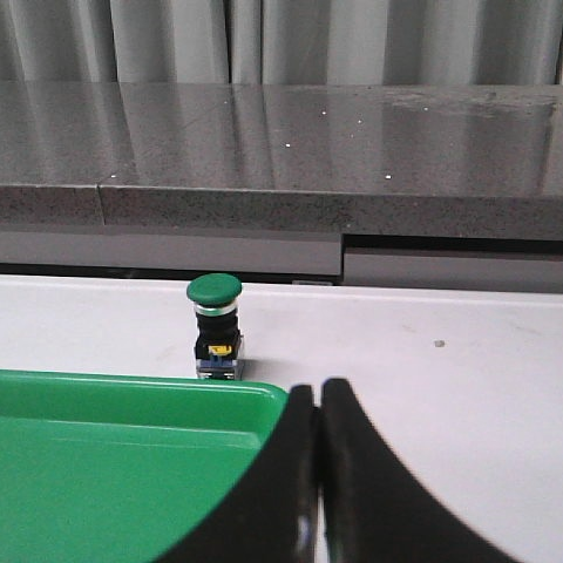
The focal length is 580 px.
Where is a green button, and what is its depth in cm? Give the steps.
Location: (209, 290)
Edge pixels: (188, 289), (241, 289)
Apparent size = 241 - 188 = 53 px
True size: about 3.6 cm
Depth = focal length * true size / apparent size = 580 * 3.6 / 53 = 39.4 cm
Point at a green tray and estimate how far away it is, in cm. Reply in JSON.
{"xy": [68, 468], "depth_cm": 35.0}
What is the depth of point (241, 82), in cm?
105.8
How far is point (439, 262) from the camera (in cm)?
54.4
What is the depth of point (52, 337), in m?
0.485
